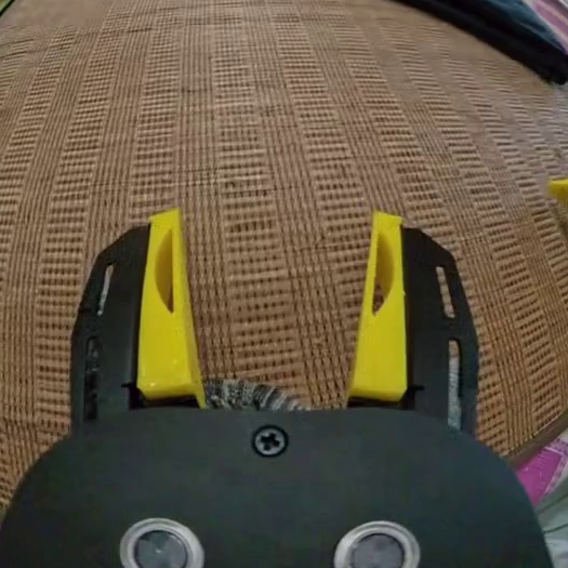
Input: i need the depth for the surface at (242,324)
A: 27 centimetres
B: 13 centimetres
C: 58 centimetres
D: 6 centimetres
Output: B
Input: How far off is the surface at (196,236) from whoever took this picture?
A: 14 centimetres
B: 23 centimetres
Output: A
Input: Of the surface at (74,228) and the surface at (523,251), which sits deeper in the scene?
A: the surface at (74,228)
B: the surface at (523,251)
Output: B
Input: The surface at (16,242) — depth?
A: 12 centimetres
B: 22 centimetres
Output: A
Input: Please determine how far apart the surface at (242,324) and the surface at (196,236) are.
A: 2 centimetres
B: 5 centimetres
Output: B
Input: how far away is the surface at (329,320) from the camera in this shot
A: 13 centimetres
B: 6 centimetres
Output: A
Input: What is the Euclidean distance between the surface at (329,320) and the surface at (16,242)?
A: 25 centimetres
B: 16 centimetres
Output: B
